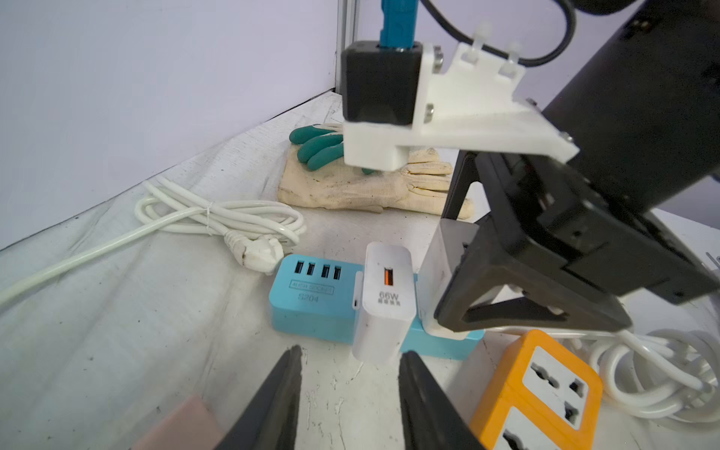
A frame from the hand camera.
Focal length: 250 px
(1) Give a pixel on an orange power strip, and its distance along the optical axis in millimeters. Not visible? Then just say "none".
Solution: (x=540, y=389), 163 millimetres
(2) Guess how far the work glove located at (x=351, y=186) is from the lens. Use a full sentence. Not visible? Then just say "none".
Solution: The work glove located at (x=351, y=186) sits 316 millimetres from the camera.
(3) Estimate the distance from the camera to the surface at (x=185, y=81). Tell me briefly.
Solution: The scene depth at the surface at (x=185, y=81) is 299 millimetres.
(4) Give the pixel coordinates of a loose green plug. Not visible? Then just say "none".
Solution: none
